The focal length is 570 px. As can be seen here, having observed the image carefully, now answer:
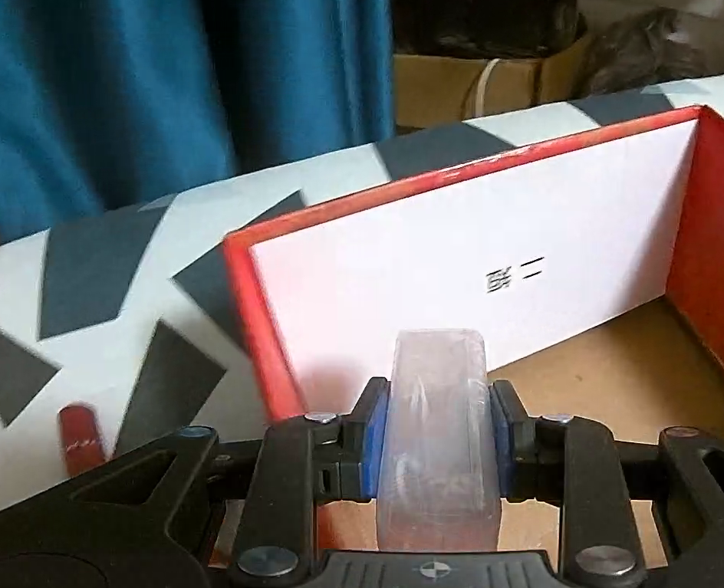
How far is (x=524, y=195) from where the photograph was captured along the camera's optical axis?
0.229 metres

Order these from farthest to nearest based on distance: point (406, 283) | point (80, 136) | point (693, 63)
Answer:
point (693, 63) → point (80, 136) → point (406, 283)

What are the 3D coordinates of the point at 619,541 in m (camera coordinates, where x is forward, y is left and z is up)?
(0.060, -0.030, -0.031)

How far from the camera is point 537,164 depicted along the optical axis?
0.221 meters

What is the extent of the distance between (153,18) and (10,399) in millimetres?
263

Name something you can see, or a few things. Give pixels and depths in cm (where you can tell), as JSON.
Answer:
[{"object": "clear plastic case", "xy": [440, 428]}, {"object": "red tube", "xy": [80, 431], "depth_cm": 27.4}]

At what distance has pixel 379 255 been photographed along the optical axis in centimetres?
22.3

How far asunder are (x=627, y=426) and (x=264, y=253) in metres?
0.198

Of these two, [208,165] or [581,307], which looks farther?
[208,165]

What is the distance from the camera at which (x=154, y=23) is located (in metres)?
0.337

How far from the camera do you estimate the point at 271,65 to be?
427mm

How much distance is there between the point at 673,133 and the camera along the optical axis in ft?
0.770

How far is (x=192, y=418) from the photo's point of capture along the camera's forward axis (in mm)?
302

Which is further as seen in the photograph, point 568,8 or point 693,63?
point 693,63

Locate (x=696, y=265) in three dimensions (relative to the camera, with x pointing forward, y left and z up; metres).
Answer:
(0.270, -0.178, 0.013)

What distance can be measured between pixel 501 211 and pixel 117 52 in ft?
0.915

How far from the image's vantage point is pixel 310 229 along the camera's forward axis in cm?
20.6

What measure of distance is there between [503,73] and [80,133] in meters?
0.610
